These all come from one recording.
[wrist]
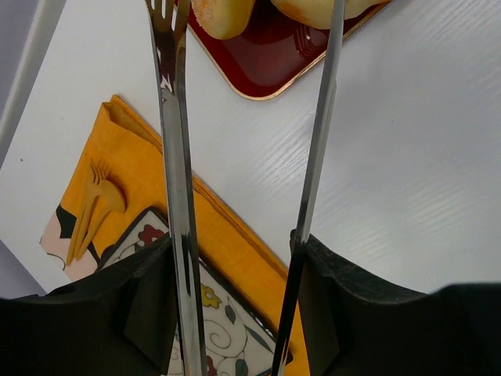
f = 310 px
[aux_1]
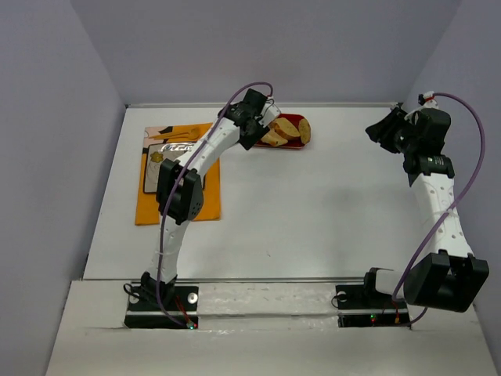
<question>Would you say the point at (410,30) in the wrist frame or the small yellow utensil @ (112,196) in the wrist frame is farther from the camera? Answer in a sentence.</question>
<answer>The small yellow utensil @ (112,196) in the wrist frame lies farther out.</answer>
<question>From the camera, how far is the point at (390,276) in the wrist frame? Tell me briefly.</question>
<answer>24 centimetres or so.</answer>
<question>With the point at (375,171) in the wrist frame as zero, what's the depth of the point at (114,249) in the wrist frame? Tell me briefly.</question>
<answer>12 centimetres behind.</answer>
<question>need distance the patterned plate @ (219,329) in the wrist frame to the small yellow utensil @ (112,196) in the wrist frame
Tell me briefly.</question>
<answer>About 19 centimetres.</answer>
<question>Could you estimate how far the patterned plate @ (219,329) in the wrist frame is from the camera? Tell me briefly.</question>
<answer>Roughly 33 centimetres from the viewpoint.</answer>
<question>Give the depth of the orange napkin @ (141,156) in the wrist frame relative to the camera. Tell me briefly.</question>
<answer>Maybe 29 centimetres.</answer>
